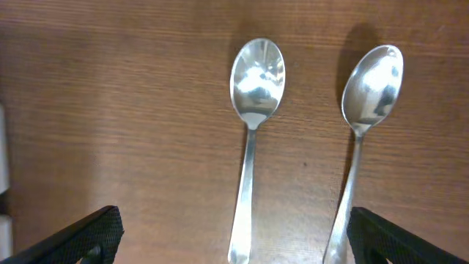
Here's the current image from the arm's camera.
Q1. Is the spoon at [370, 94] further left than the gripper is?
A1. no

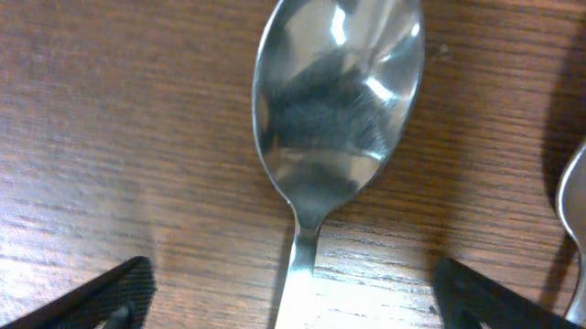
Q2. Is the spoon at [341, 55] further left than the gripper is?
A2. no

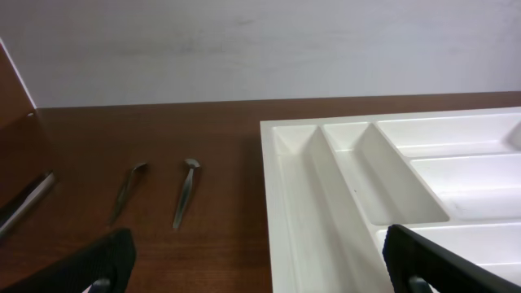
Q3. Is the metal spoon at [194, 165] further left than the gripper is?
A3. yes

